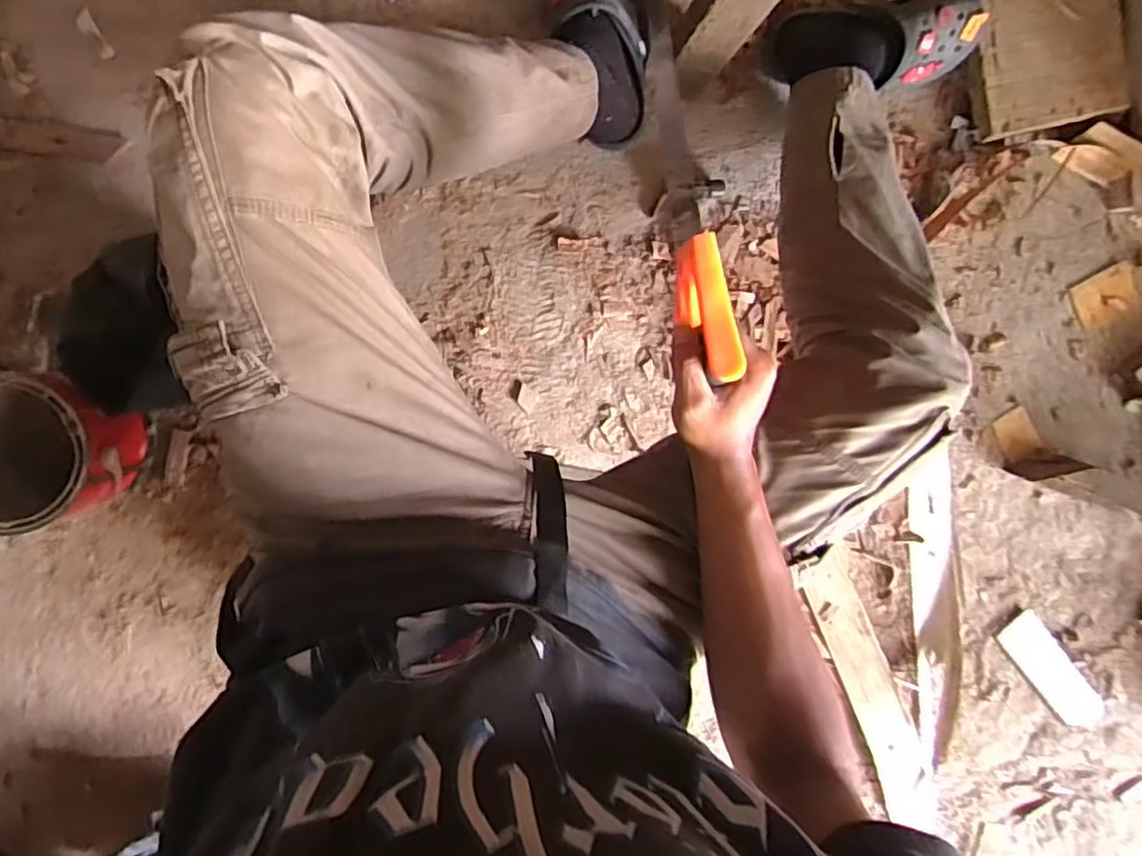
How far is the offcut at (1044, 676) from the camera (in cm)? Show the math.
Opposite edges: (1010, 620), (1096, 726)
Physical size ~ 19.6 cm
Size in the image = sqrt((1096 - 1010)**2 + (726 - 620)**2) = 136 px
Focal length ~ 650 px
Distance = focal length * physical size / size in the image = 650 * 19.6 / 136 = 93.7 cm
